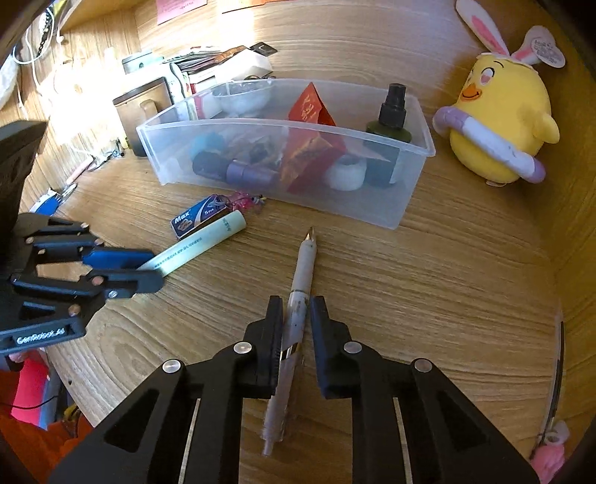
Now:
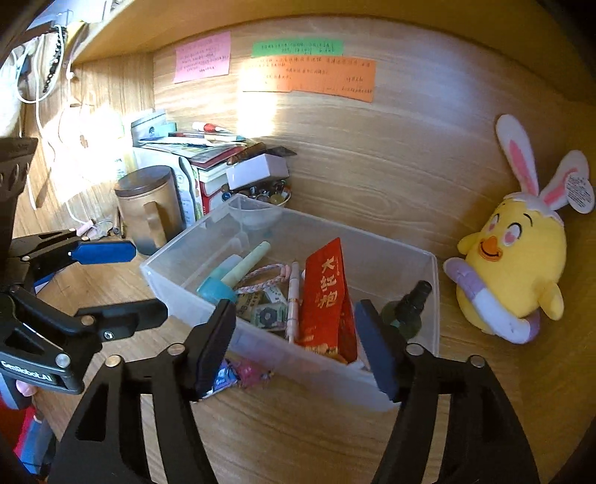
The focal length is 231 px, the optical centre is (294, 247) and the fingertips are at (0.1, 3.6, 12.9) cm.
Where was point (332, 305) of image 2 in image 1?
[311, 118]
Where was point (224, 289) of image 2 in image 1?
[215, 140]
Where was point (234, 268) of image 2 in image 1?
[225, 131]
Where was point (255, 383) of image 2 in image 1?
[246, 210]
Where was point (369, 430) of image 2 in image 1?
[383, 250]
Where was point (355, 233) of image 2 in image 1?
[332, 85]
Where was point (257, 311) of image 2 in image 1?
[247, 151]
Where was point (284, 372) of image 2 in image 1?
[277, 196]
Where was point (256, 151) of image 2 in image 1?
[239, 50]
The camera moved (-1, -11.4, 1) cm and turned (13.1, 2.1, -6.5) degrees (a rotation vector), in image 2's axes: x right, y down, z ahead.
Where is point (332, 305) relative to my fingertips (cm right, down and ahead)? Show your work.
Same point in image 1: (311, 118)
Lens distortion: too large to triangulate
Depth by eye ≈ 18.9 cm
Right of the camera ≈ 3.2 cm
Down from the camera ≈ 4.9 cm
From the fingertips = (right, down, depth) − fingertips = (3.2, 4.9, 18.9) − (0.1, 3.6, 12.9) = (3.1, 1.3, 6.0) cm
Would the fingertips close on that exact spot? no
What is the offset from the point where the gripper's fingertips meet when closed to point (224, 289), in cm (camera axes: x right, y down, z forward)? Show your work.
Same point in image 1: (215, 140)
Lens distortion: too large to triangulate
Depth by eye ≈ 21.5 cm
Right of the camera ≈ -6.7 cm
Down from the camera ≈ 4.1 cm
From the fingertips = (right, down, depth) − fingertips = (-6.7, 4.1, 21.5) − (0.1, 3.6, 12.9) = (-6.8, 0.5, 8.6) cm
Would the fingertips close on that exact spot? no
